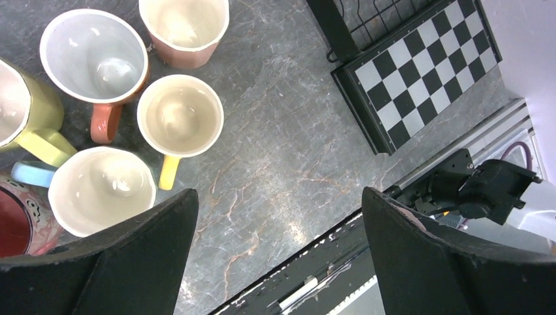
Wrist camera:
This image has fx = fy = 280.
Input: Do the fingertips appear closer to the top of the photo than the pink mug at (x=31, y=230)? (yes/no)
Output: Yes.
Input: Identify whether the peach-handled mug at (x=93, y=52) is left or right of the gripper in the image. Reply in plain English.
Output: Left, I think.
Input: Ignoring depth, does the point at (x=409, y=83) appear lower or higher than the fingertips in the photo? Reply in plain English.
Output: In the photo, the point at (x=409, y=83) appears higher than the fingertips.
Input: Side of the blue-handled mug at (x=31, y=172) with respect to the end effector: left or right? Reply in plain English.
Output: Going by the photo, left.
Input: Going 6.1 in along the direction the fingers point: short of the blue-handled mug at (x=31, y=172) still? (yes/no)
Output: no
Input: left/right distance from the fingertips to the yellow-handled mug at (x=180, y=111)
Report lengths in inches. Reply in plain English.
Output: 5.1 in left.
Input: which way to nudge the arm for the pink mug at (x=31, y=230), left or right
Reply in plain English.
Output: Left.
